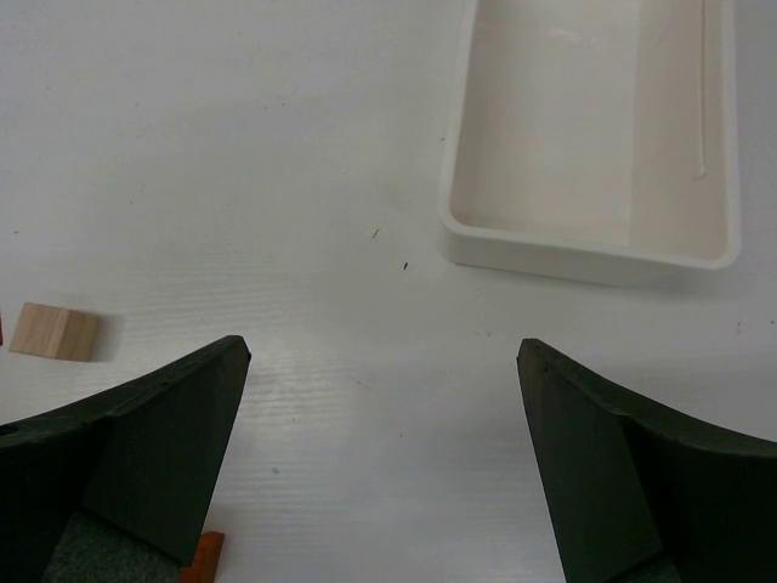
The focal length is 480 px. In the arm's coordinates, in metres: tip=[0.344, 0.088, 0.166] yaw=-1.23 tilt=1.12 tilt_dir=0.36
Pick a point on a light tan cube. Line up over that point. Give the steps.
Light tan cube: pixel (50, 333)
Going straight down, the gripper lands at: (399, 379)
Offset right in the image ≈ -0.201 m
Offset up in the image ≈ 0.022 m
Image right, in the arm's axes = (cos(yaw), sin(yaw)) = (cos(-1.23), sin(-1.23)) = (0.334, -0.942)
Image up, in the arm's axes = (-sin(yaw), cos(yaw)) = (0.942, 0.334)
Move = offset right × image right + offset up × image up = -0.201 × (0.334, -0.942) + 0.022 × (0.942, 0.334) = (-0.046, 0.197) m
Target = tip + move = (0.344, 0.088) + (-0.046, 0.197) = (0.298, 0.285) m
Distance to move = √((-0.046)² + 0.197²) = 0.202 m
Already lined up (within 0.02 m)? 0.202 ≥ 0.02, so no
